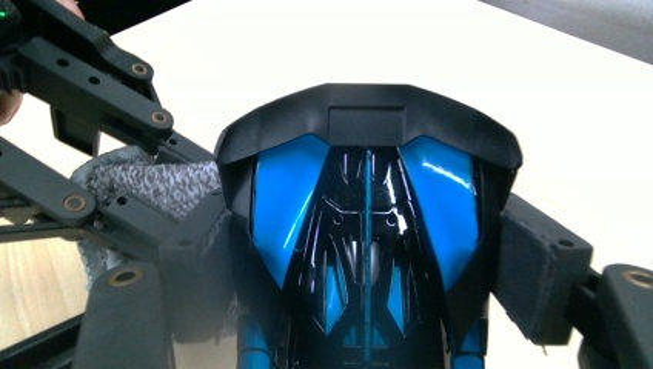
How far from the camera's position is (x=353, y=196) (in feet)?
0.24

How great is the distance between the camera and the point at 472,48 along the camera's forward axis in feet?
1.12

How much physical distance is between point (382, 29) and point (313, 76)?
10.7 centimetres

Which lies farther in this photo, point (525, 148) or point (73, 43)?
point (525, 148)

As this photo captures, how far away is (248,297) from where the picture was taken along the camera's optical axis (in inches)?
2.96

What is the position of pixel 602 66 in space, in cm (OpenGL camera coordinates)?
(25.6, 10.9, -30.7)

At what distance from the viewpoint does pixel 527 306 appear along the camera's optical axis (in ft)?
0.22

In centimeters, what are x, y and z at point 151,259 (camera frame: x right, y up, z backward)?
(-5.5, -2.4, -10.4)

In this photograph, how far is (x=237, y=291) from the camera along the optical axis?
76 millimetres

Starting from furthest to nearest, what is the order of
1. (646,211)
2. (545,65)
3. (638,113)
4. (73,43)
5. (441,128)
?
1. (545,65)
2. (638,113)
3. (646,211)
4. (73,43)
5. (441,128)

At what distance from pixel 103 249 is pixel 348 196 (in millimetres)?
87

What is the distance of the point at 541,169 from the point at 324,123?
0.785ft

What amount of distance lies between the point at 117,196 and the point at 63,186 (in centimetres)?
1.3

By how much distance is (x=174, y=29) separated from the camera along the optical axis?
418 millimetres

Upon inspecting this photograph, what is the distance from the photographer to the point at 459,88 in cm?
30.8

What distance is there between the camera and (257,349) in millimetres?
73

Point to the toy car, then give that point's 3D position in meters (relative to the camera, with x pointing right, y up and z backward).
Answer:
(367, 231), at (0.009, -0.010, -0.074)

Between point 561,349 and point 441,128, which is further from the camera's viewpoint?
point 561,349
